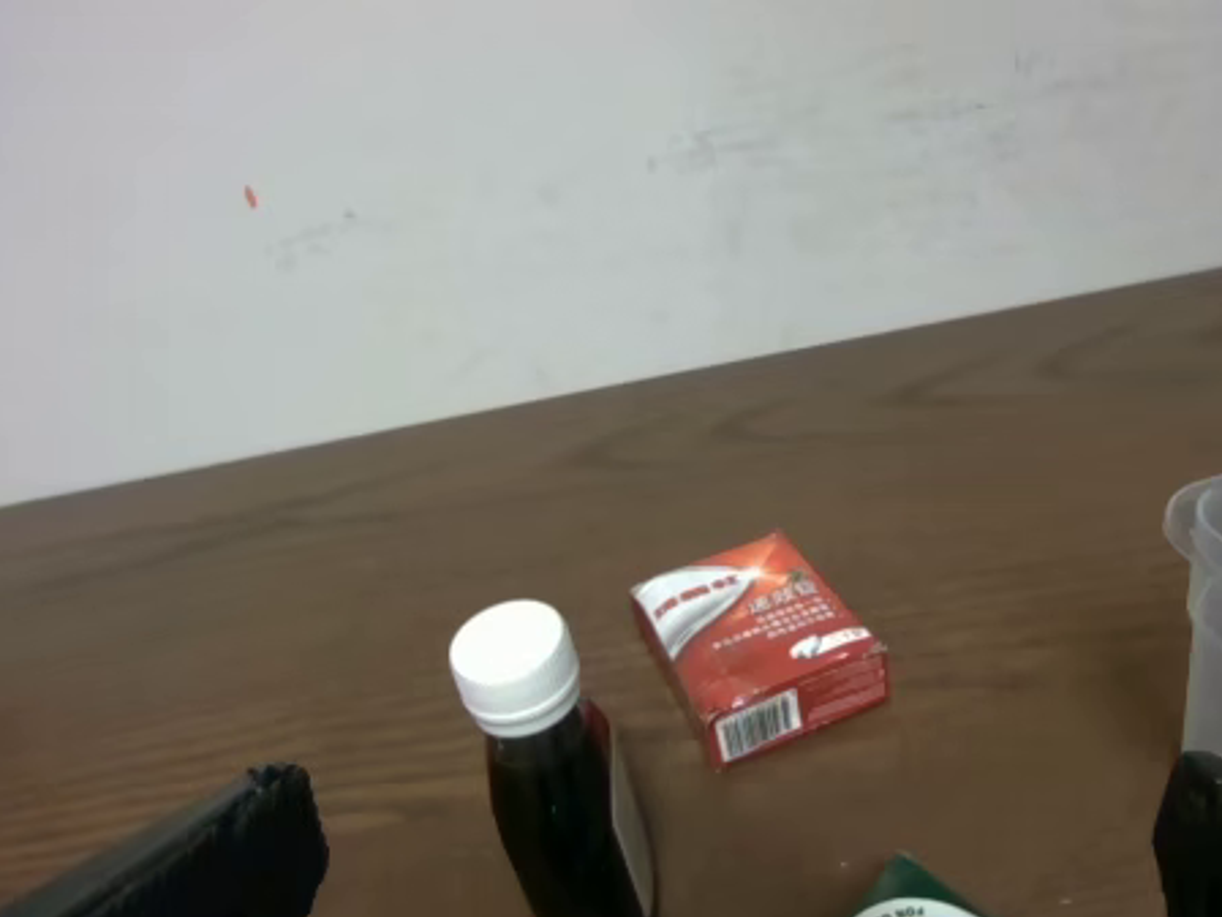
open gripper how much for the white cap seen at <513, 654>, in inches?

1.2 inches

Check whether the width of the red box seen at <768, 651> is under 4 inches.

yes

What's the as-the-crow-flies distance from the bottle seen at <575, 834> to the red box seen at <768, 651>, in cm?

10.6 centimeters

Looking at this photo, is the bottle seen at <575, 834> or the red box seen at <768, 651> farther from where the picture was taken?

the red box

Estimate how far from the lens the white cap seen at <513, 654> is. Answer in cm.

22.0 centimeters

